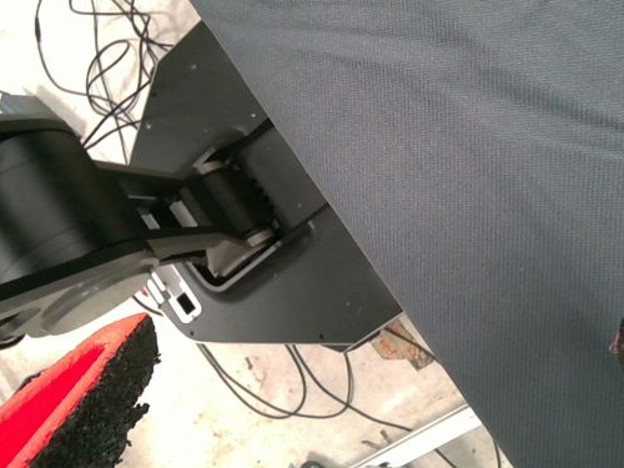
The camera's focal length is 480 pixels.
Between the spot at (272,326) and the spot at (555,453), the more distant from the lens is the spot at (272,326).
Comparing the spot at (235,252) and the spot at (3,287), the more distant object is the spot at (235,252).
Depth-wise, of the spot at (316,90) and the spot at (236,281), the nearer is the spot at (316,90).
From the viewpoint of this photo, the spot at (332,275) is 85.5 centimeters away.
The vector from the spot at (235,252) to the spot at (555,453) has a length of 69.0 centimeters.
